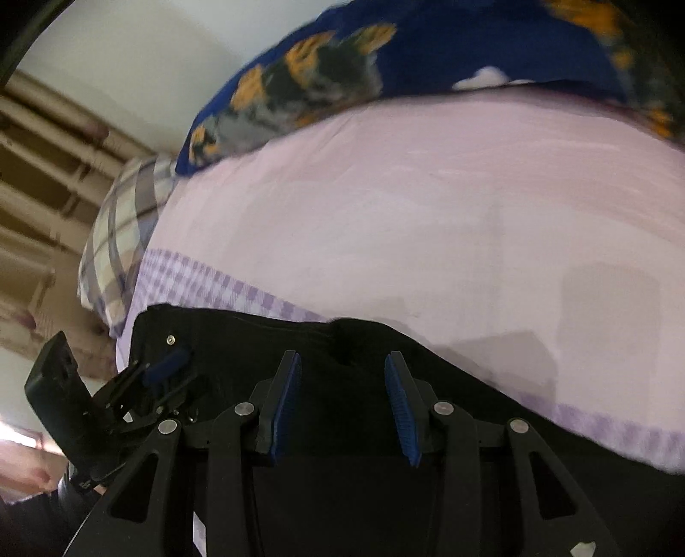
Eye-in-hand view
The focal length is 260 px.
[request] Which lies at the greater depth: pixel (248, 275) or pixel (173, 125)?
[reply] Pixel (173, 125)
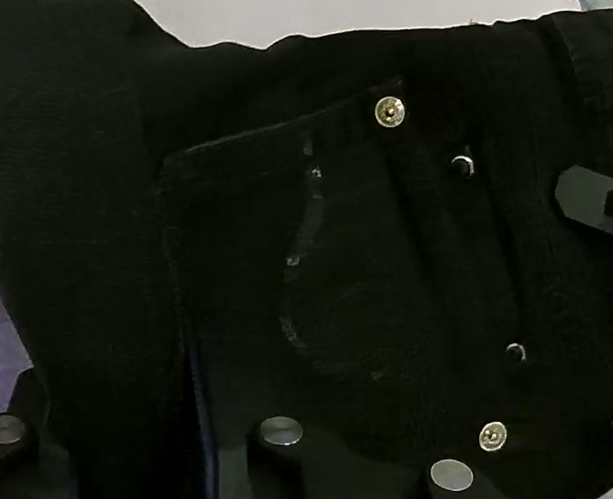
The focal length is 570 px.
[request] Which lies at the greater depth: pixel (15, 83) or pixel (489, 144)?
[reply] Pixel (489, 144)
